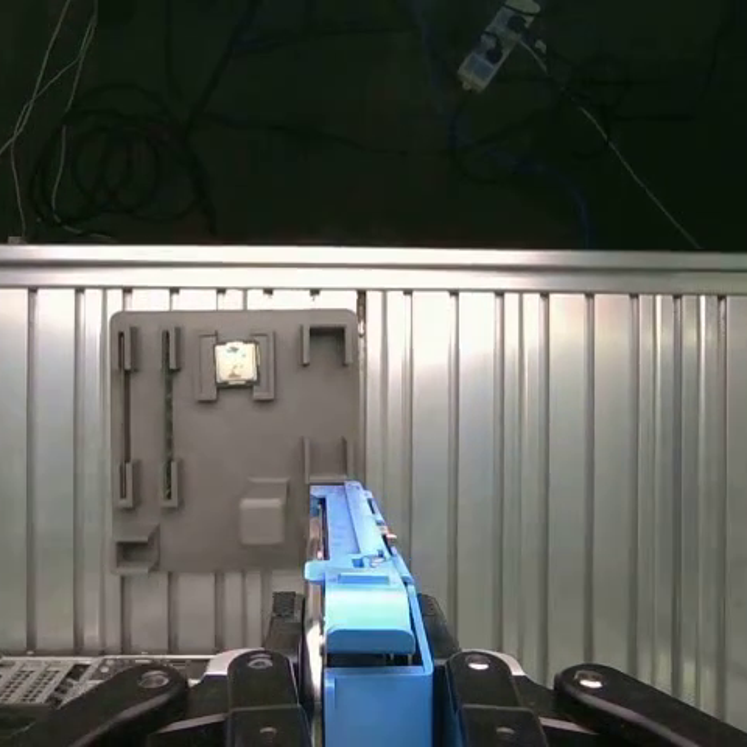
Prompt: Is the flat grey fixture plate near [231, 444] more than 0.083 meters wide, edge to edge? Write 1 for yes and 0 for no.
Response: 1

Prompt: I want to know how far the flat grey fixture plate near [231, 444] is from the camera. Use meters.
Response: About 0.515 meters from the camera.

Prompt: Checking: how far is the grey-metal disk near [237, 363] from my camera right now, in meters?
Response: Around 0.504 meters.

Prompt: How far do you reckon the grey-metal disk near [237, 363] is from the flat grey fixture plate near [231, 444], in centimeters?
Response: Estimated: 6.9 centimeters.

